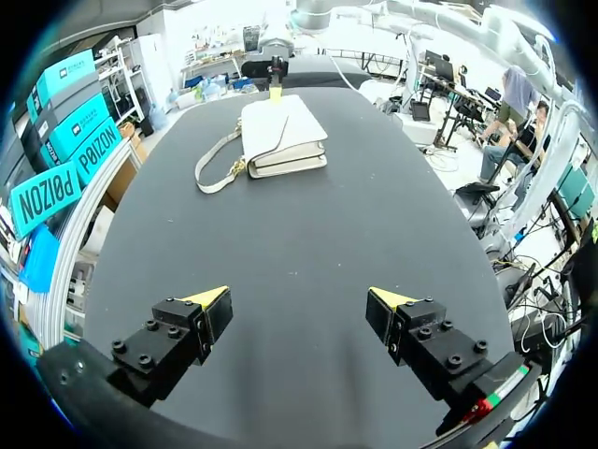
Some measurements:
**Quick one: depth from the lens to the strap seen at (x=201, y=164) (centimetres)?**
About 36.4 centimetres.

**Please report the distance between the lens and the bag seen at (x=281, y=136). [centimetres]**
The camera is 30.3 centimetres from the bag seen at (x=281, y=136).

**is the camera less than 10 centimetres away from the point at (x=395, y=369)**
no

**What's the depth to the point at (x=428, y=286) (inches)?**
7.9 inches or so.

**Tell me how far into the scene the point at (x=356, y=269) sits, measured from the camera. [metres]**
Roughly 0.223 metres from the viewpoint.

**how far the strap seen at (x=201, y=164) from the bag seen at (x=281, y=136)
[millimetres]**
Somewhere around 186 millimetres.

